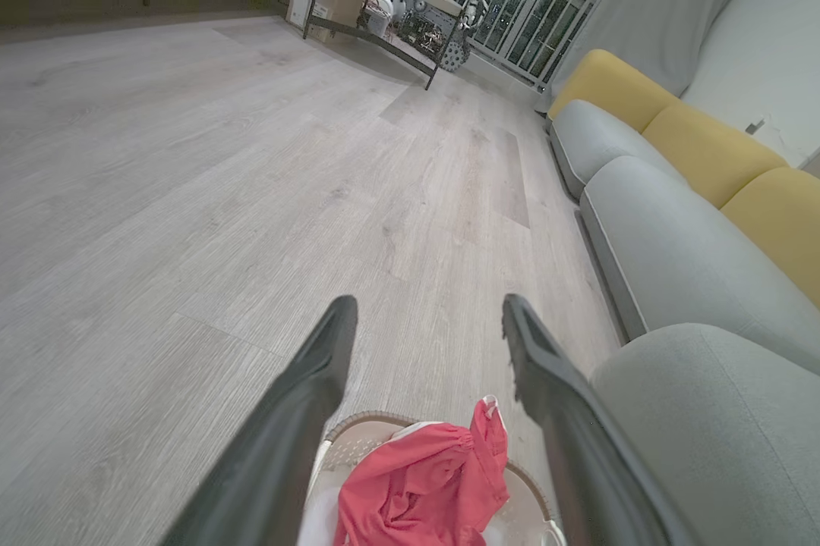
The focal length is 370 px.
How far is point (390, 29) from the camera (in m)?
3.050
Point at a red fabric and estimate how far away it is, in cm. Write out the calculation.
Pixel: (423, 491)
Edges: (351, 473), (502, 473)
Size in pixels = 502 − 351 = 151 px
True size ≈ 18.2 cm
Depth = focal length × true size ÷ size in pixels = 370 × 18.2 ÷ 151 = 44.6 cm
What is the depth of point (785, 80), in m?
2.139
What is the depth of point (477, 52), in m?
3.740
